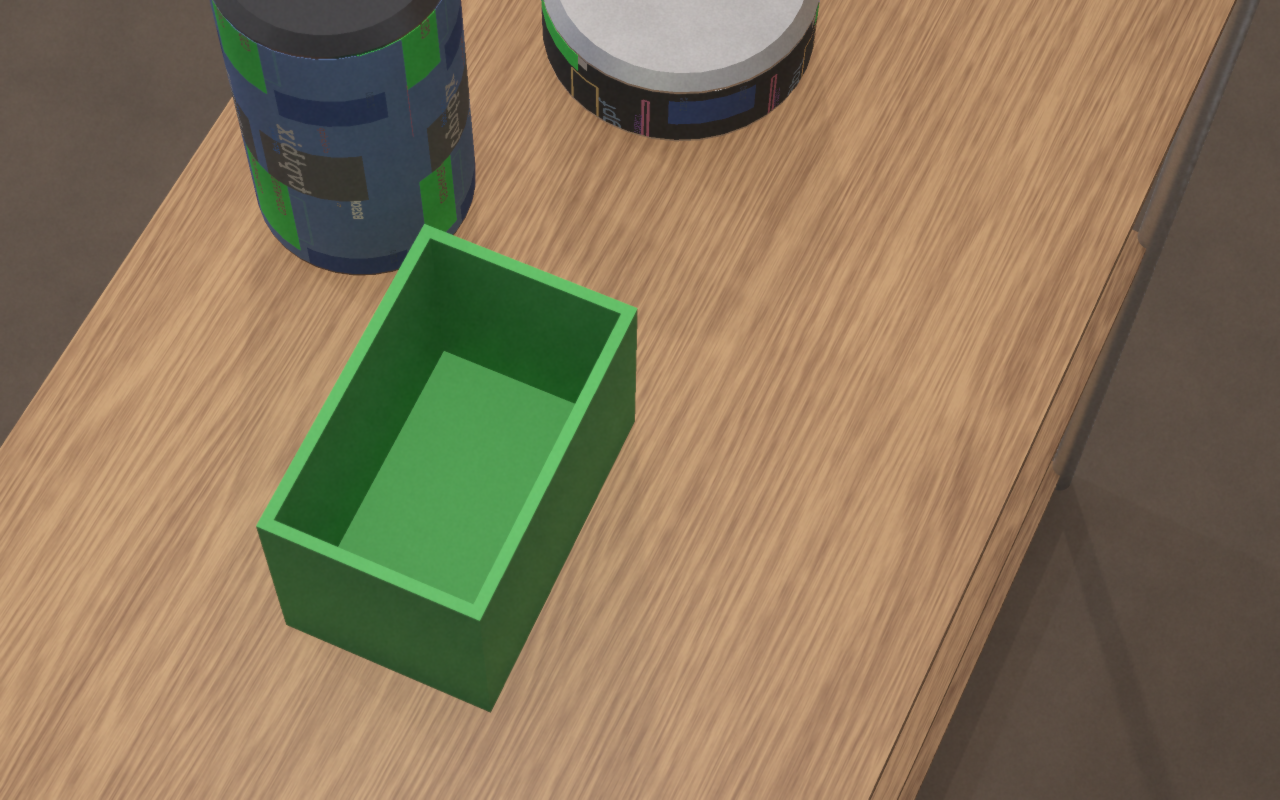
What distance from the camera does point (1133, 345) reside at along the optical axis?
1256mm

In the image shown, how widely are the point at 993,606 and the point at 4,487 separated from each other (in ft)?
1.877

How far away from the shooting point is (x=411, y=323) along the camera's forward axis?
699mm

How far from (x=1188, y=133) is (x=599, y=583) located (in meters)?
0.343

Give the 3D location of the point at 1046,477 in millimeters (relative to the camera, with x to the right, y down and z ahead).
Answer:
(192, 37, 1206)

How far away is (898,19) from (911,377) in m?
0.126

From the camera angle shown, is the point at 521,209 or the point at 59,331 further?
the point at 59,331

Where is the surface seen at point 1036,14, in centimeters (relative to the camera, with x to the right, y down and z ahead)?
(12.5, -12.1, 80.2)

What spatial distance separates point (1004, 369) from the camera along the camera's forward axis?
746mm

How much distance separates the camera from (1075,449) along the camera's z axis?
1179mm

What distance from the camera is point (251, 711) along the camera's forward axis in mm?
696

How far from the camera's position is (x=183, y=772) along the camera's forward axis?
0.688 metres

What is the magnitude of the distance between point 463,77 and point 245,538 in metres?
0.143

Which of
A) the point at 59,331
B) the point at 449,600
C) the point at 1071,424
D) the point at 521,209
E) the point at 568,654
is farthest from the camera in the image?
the point at 59,331

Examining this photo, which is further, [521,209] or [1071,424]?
[1071,424]

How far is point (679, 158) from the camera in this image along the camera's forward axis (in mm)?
776

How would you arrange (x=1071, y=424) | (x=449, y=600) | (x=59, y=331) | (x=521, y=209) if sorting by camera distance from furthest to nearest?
(x=59, y=331) → (x=1071, y=424) → (x=521, y=209) → (x=449, y=600)

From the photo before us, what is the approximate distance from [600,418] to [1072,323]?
0.157 meters

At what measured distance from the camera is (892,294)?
756 millimetres

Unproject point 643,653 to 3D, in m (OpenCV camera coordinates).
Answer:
(0.001, 0.070, 0.705)

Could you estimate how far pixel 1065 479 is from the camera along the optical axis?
47.60 inches

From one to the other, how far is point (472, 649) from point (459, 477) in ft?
0.264
